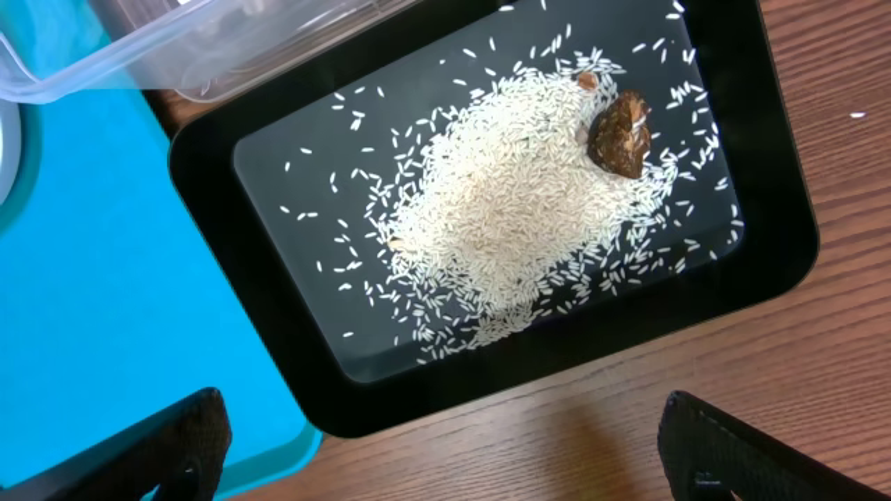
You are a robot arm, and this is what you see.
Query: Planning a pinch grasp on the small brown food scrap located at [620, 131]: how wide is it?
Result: roughly 29 mm
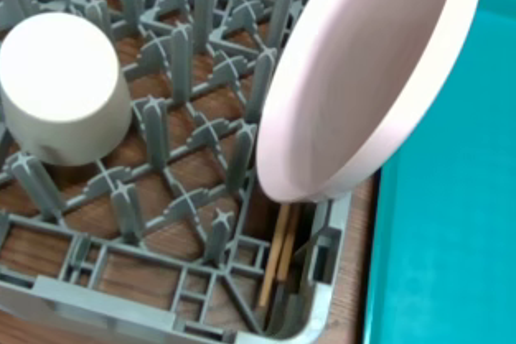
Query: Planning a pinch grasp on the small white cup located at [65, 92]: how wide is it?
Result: roughly 58 mm
